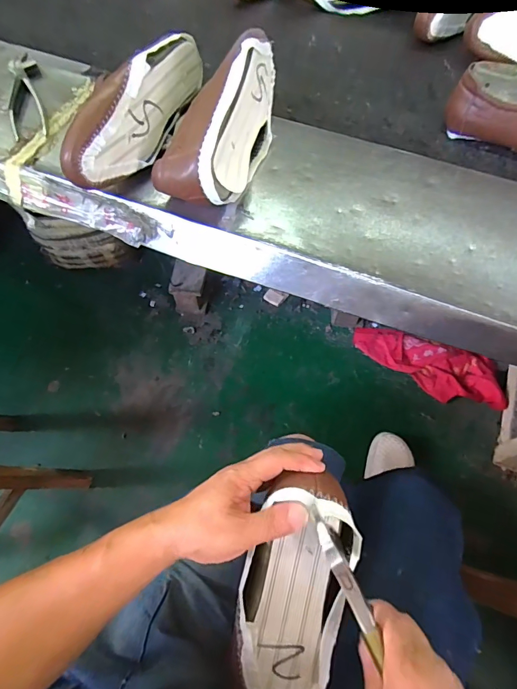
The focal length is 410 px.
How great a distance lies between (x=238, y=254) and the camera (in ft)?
1.603

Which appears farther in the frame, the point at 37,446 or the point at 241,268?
the point at 37,446

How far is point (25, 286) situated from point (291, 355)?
857mm

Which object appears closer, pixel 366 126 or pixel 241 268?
pixel 241 268

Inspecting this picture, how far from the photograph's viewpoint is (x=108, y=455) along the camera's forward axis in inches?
41.33

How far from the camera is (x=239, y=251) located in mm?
488

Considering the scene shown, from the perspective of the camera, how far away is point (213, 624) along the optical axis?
402 mm

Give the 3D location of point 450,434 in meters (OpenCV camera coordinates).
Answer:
(0.520, 0.242, 1.097)

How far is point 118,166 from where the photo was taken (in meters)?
0.489

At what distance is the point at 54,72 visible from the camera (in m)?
0.619

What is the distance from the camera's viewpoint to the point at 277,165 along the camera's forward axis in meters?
0.529

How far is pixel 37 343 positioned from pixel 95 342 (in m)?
0.172

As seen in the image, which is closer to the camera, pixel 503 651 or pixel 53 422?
pixel 503 651

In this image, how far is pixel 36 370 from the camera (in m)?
1.161

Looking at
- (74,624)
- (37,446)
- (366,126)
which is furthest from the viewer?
(37,446)

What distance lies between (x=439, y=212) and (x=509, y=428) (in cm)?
76.0

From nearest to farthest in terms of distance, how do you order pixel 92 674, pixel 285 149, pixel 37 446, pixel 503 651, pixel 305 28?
1. pixel 92 674
2. pixel 285 149
3. pixel 305 28
4. pixel 503 651
5. pixel 37 446

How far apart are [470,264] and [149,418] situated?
0.886m

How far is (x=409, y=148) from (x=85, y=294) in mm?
1033

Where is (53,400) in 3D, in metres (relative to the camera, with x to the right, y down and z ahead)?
(-0.571, 0.155, 1.126)

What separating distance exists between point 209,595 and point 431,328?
369mm

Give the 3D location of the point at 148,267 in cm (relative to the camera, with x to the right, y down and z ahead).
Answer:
(-35.3, -24.9, 130.6)

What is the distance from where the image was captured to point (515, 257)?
460 mm
